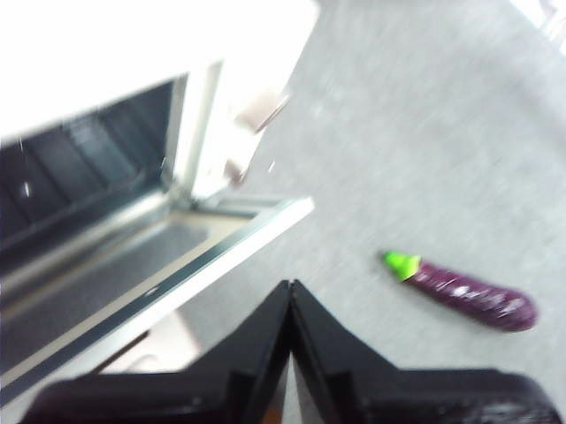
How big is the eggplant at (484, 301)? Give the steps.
Physical size ≈ 16.1 cm
Edge pixels: (391, 269), (536, 319)
Size in the image = sqrt((536 - 391)^2 + (319 - 269)^2) = 153 px
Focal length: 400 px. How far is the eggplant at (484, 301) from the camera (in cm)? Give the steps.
Distance = focal length * physical size / size in the image = 400 * 16.1 / 153 = 42.1 cm
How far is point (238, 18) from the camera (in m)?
0.189
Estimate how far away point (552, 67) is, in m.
0.688
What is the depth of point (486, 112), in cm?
57.6
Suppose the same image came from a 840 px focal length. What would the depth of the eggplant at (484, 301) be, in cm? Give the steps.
Distance = focal length * physical size / size in the image = 840 * 16.1 / 153 = 88.4 cm
